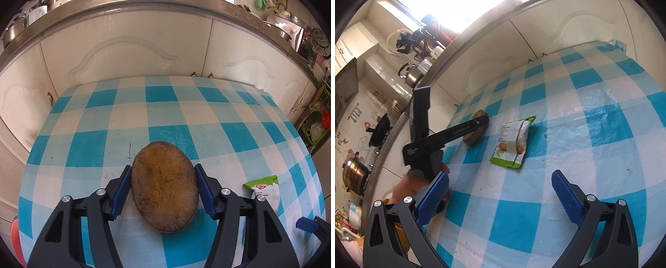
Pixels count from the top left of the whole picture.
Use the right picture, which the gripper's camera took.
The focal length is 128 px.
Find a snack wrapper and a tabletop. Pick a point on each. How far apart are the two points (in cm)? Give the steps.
Snack wrapper: pixel (513, 142), depth ≈ 17.3 cm
Tabletop: pixel (593, 115), depth ≈ 13.2 cm
Offset in the image plane ≈ 10.9 cm
Depth offset = 17.3 - 13.2 = 4.1 cm
Total distance = sqrt(offset in the image plane^2 + depth offset^2) = sqrt(10.9^2 + 4.1^2) = 11.6 cm
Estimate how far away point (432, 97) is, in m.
0.564
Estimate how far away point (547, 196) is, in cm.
11.6
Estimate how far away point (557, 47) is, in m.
0.294
